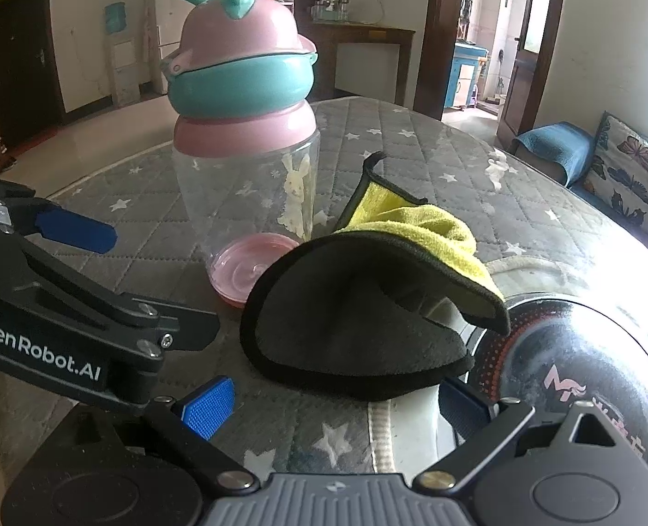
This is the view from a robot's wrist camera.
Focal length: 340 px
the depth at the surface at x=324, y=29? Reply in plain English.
The distance between the lens and the surface at x=324, y=29 is 1.70 m.
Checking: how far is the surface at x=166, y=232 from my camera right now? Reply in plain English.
The surface at x=166, y=232 appears at a camera distance of 0.33 m.
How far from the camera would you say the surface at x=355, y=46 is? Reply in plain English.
The surface at x=355, y=46 sits 2.48 m from the camera.
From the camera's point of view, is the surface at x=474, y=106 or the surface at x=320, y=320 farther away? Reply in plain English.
Between the surface at x=474, y=106 and the surface at x=320, y=320, the one that lies farther from the camera is the surface at x=474, y=106.
